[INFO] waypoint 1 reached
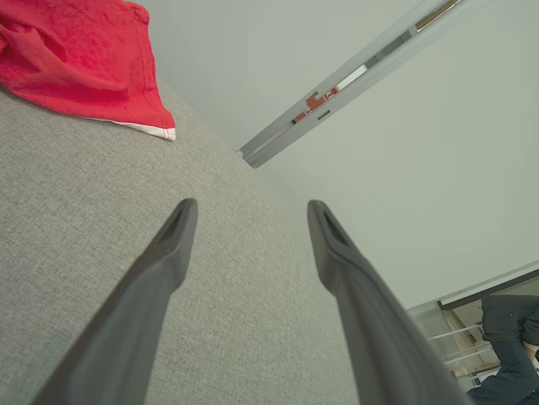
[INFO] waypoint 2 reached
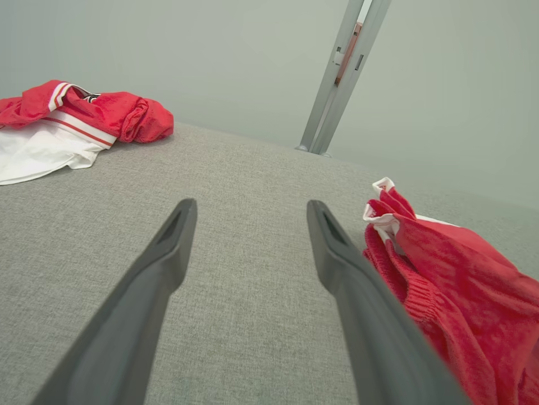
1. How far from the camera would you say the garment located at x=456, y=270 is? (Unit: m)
~0.191 metres
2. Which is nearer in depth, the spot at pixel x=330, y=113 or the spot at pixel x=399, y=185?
the spot at pixel x=399, y=185
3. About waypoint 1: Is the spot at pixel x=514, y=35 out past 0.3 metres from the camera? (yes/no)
yes
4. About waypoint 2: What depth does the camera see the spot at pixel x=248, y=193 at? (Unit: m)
~0.316 metres
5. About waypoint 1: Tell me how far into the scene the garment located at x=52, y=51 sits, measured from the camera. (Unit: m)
~0.190 metres
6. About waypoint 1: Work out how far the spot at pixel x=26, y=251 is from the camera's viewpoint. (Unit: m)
~0.144 metres
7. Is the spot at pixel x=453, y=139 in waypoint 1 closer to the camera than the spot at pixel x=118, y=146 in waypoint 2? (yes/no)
no
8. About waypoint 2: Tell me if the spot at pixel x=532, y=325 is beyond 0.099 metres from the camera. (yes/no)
yes
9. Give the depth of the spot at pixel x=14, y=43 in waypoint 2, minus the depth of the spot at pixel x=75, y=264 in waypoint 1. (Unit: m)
0.455 metres
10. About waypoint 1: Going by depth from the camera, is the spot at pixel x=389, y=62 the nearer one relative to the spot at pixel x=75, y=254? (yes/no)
no
